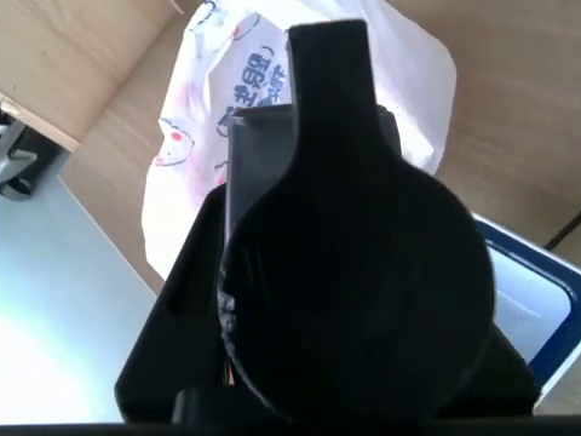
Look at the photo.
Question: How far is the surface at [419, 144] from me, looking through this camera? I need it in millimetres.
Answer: In this image, the depth of the surface at [419, 144] is roughly 307 millimetres.

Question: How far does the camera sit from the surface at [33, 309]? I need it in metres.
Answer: In this image, the depth of the surface at [33, 309] is roughly 1.616 metres.

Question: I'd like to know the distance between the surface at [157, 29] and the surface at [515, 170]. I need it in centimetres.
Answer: The direct distance between the surface at [157, 29] and the surface at [515, 170] works out to 55.7 centimetres.

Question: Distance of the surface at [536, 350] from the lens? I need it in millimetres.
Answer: The distance between the lens and the surface at [536, 350] is 225 millimetres.

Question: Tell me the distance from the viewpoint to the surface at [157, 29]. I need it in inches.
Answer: The surface at [157, 29] lies at roughly 24.5 inches from the camera.

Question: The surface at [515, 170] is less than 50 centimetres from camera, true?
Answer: yep

